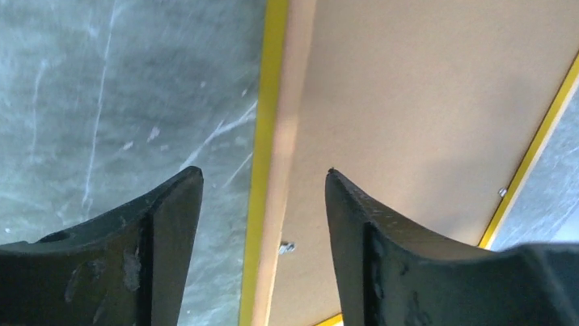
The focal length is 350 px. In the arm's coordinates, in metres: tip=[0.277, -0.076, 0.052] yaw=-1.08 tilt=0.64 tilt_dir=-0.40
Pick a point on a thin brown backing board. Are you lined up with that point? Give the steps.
Thin brown backing board: at (454, 18)
Going straight down, the gripper lands at: (221, 129)
Error right in the picture: about 0.167 m
Error up in the picture: about 0.046 m
Picture right, in the arm's axes = (cos(yaw), sin(yaw)) = (cos(-1.08), sin(-1.08)) = (0.471, -0.882)
Picture up, in the arm's axes = (-sin(yaw), cos(yaw)) = (0.882, 0.471)
Move = error right * picture right + error up * picture up = 0.167 * (0.471, -0.882) + 0.046 * (0.882, 0.471) = (0.119, -0.126) m
Goal = tip + move = (0.277, -0.076) + (0.119, -0.126) = (0.396, -0.202) m
Distance to move = sqrt(0.119^2 + (-0.126)^2) = 0.173 m
Lined up (within 0.02 m)? 0.173 >= 0.02, so no
